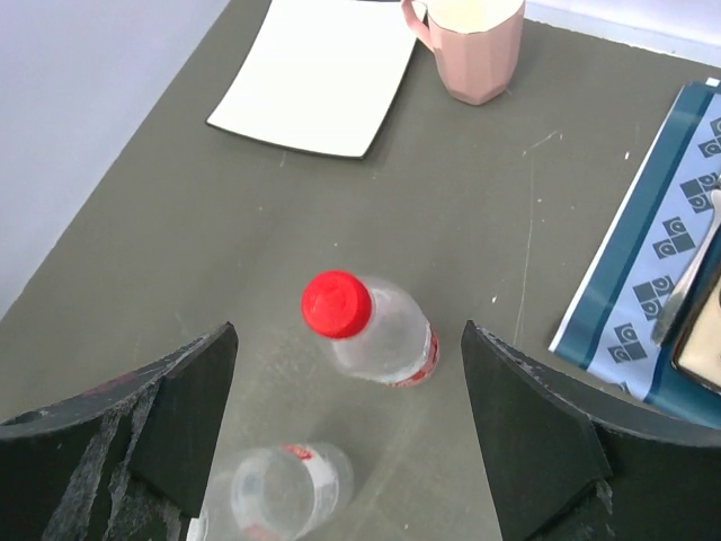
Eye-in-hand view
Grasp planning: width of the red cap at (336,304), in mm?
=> 32 mm
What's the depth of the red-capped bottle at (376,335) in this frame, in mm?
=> 232 mm
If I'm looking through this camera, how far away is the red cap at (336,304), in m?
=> 0.200 m
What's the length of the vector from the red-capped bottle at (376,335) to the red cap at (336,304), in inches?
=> 1.6 in
